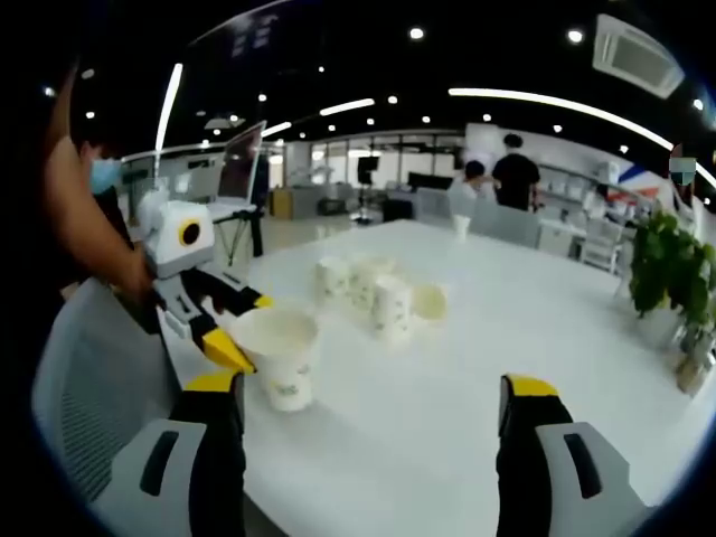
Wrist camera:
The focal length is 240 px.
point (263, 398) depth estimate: 23.0 centimeters
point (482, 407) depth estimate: 22.2 centimeters
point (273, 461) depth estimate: 15.8 centimeters
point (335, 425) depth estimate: 20.9 centimeters
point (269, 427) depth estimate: 19.4 centimeters
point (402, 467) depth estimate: 16.3 centimeters
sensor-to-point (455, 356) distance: 31.3 centimeters
